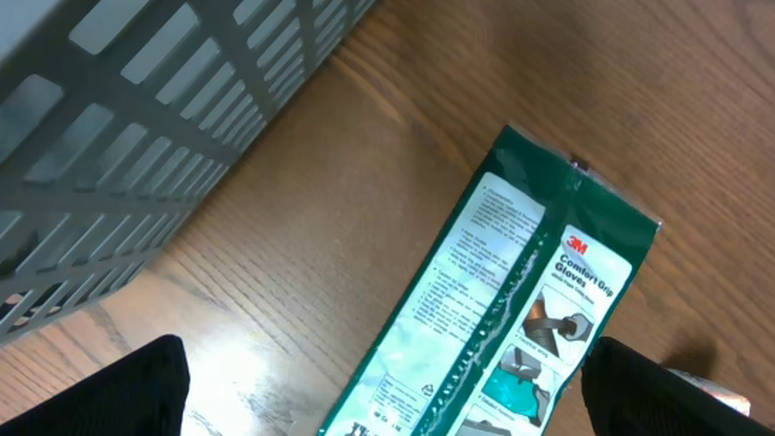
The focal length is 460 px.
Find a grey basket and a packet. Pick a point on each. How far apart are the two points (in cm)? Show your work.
Grey basket: pixel (87, 134), depth ≈ 12.7 cm
Packet: pixel (541, 246), depth ≈ 33.1 cm
Difference in the image plane ≈ 20.3 cm
Depth difference = 33.1 - 12.7 = 20.4 cm
Straight-line distance = sqrt(difference in the image plane^2 + depth difference^2) = sqrt(20.3^2 + 20.4^2) = 28.8 cm
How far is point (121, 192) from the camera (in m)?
0.176
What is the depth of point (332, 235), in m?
0.335
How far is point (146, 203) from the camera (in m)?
0.211
